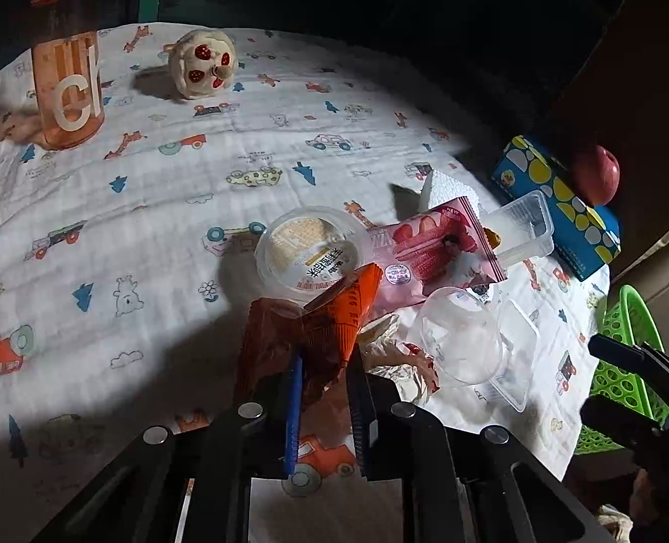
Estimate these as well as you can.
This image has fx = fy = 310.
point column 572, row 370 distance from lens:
25 cm
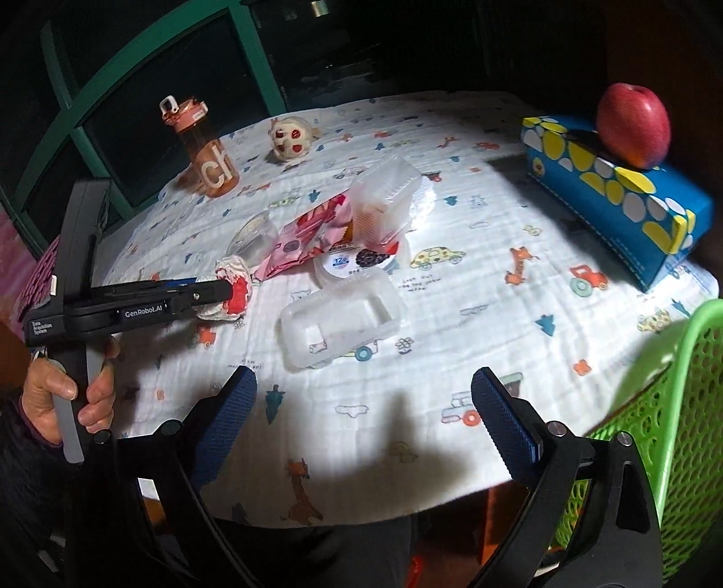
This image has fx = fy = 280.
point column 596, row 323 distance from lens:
16 cm
